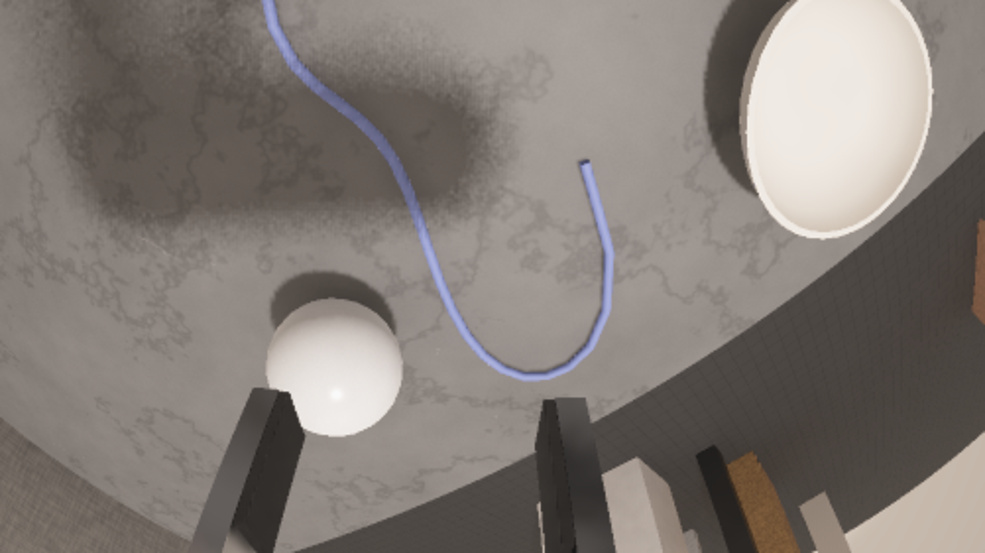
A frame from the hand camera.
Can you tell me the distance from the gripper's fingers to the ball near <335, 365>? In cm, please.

I estimate 8.2 centimetres.

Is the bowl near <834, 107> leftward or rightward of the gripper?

Should be right.

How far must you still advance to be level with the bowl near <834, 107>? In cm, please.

10.6 centimetres from the fingertips.

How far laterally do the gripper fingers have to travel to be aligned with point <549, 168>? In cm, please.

4.0 centimetres to the right, approximately.

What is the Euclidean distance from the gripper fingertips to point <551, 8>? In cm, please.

13.2 centimetres.

